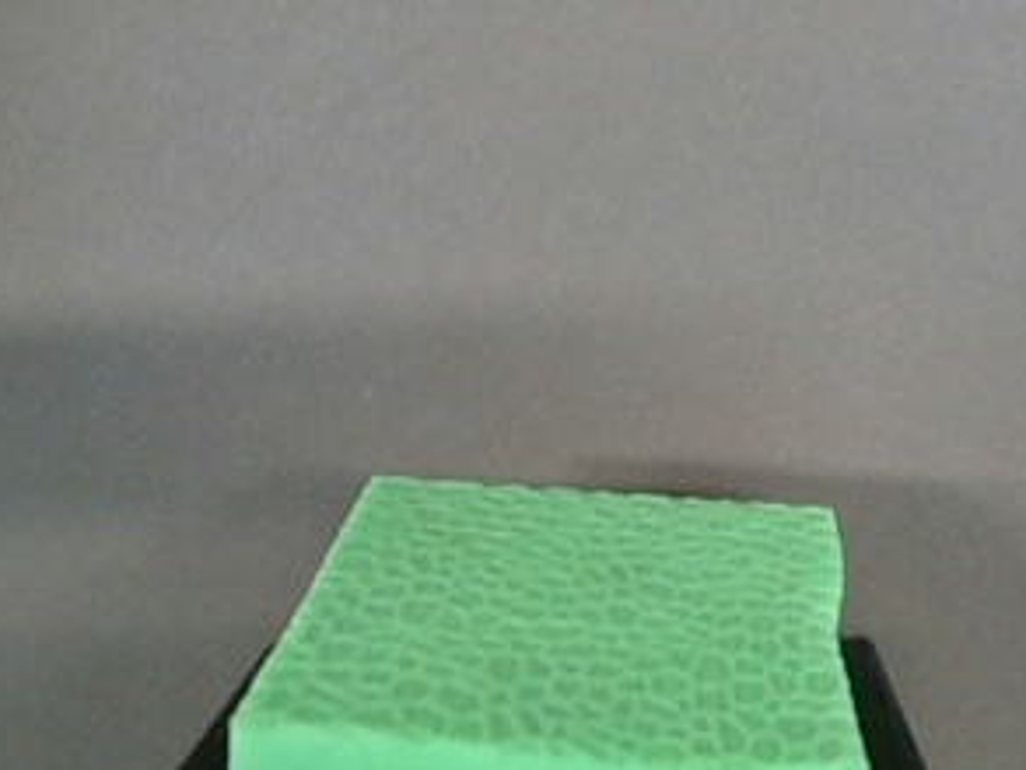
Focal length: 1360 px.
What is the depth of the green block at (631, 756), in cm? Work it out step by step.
Real size ≈ 5.8 cm
Edge pixels: (232, 756), (863, 756)
Size in pixels = 863 − 232 = 631 px
Depth = focal length × real size ÷ size in pixels = 1360 × 5.8 ÷ 631 = 12.5 cm
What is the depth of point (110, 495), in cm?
22.6
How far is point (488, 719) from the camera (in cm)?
12.9
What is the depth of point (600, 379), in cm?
21.6
